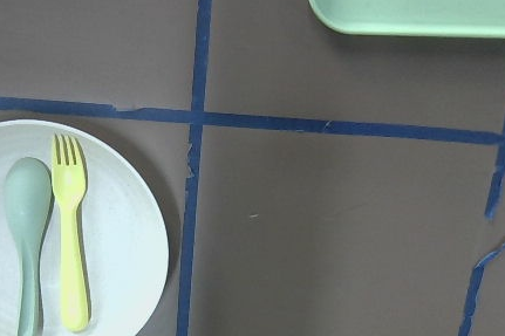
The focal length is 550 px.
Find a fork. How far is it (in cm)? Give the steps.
Position in the image: (68, 165)
Opposite edges: (68, 136), (73, 330)
Span in pixels = sqrt((73 - 68)^2 + (330 - 136)^2) = 194 px
Actual span ≈ 15.5 cm
Depth = focal length * actual span / span in pixels = 550 * 15.5 / 194 = 43.9 cm
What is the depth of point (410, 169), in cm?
42.4
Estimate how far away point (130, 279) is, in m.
0.441
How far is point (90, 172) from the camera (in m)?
0.423
